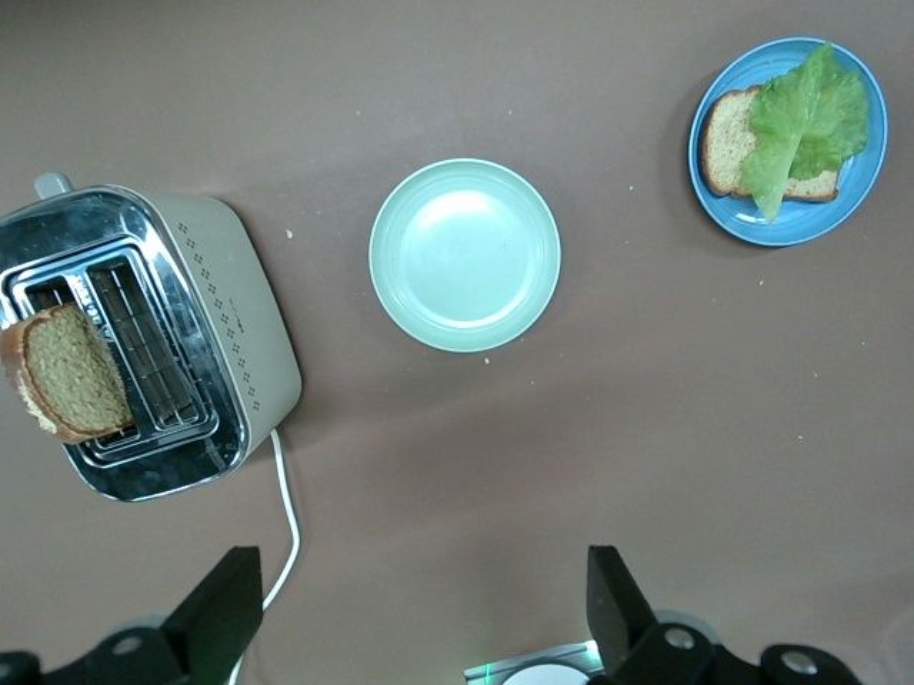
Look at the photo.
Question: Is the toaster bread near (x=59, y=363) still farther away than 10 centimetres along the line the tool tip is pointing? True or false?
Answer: True

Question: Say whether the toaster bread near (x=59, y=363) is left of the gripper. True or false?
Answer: True

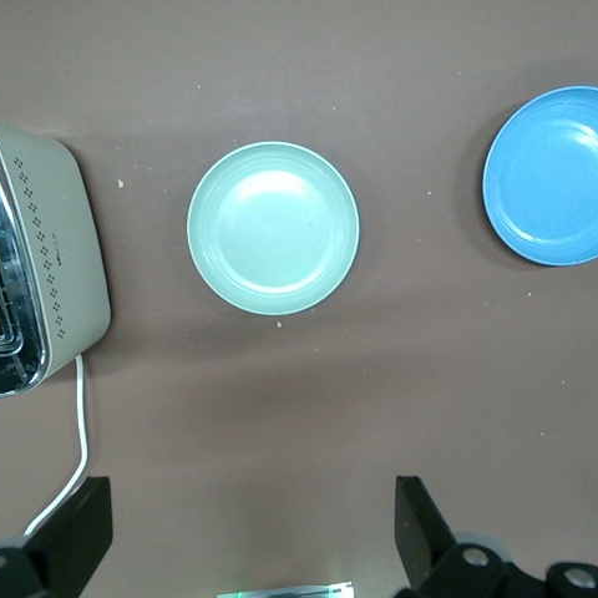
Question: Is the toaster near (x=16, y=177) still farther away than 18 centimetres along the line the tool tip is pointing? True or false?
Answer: True

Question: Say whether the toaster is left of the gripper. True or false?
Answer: True

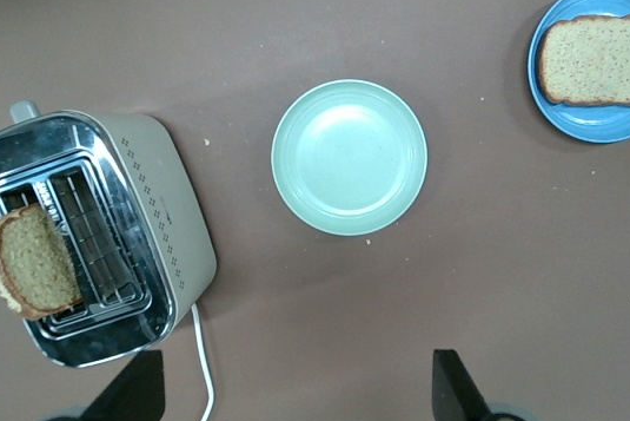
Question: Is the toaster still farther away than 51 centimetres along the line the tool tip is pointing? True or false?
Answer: False

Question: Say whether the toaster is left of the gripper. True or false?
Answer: True

